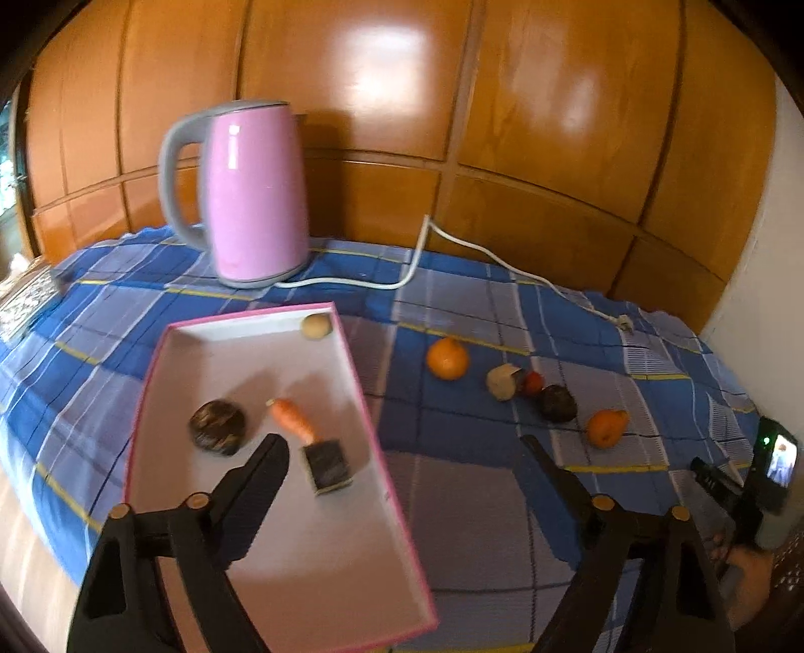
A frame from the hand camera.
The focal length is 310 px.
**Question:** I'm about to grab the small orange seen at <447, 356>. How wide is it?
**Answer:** Best guess: 3.9 cm.

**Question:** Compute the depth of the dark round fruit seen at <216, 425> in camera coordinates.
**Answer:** It's about 19.4 cm away.

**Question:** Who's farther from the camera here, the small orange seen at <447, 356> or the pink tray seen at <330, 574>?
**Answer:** The small orange, by depth.

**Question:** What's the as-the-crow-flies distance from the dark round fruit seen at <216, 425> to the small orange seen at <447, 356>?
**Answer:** I'd say 20.9 cm.

